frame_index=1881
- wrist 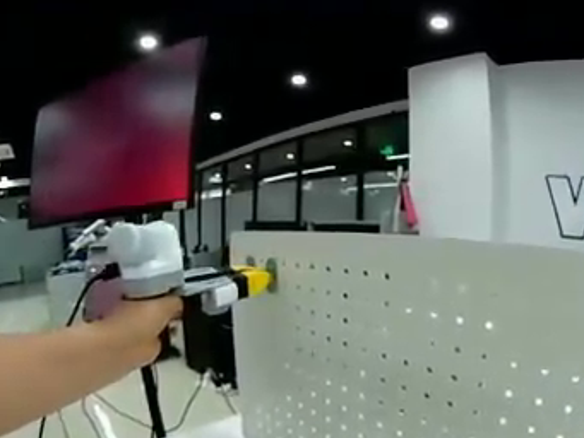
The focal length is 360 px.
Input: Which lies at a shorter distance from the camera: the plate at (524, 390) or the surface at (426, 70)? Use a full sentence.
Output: Depth-wise, of the plate at (524, 390) and the surface at (426, 70), the nearer is the plate at (524, 390).
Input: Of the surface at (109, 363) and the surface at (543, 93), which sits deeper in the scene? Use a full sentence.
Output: In this photo, of the surface at (109, 363) and the surface at (543, 93), the more distant one is the surface at (543, 93).
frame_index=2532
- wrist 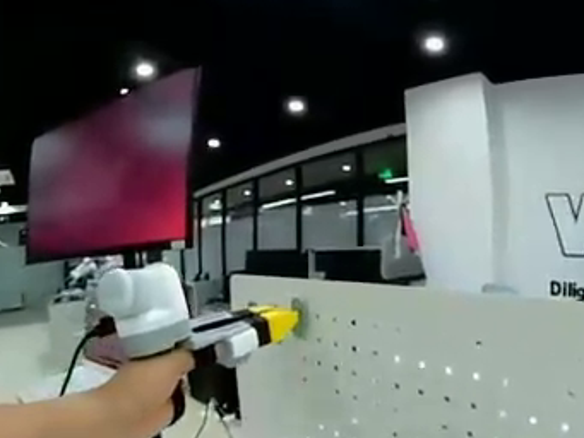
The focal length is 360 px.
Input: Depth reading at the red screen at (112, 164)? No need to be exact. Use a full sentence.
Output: Looking through the camera, the red screen at (112, 164) is about 71 cm away.
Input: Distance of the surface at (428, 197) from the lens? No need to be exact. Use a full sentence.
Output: The distance between the lens and the surface at (428, 197) is 266 cm.
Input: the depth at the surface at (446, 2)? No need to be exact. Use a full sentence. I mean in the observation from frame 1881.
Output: The z-distance from the camera to the surface at (446, 2) is 230 cm.
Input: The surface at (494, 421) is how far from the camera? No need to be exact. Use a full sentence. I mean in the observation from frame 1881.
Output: The photo places the surface at (494, 421) at a depth of 22 cm.
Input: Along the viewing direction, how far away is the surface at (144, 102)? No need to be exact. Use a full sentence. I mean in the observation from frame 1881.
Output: The distance between the lens and the surface at (144, 102) is 69 cm.
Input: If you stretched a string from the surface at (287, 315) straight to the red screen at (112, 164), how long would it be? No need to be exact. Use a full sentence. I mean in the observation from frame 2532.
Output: The distance of the surface at (287, 315) from the red screen at (112, 164) is about 56 cm.
